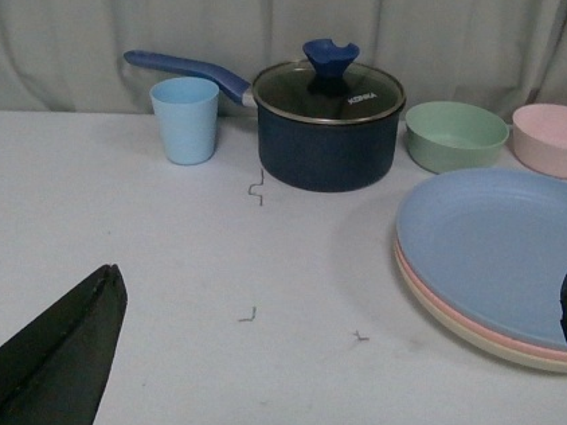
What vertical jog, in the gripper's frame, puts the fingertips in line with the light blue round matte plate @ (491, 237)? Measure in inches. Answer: down 9.8 inches
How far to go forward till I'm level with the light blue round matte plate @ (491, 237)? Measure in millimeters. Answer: 321 millimeters
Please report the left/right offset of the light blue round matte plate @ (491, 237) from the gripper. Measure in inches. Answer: right 7.4 inches
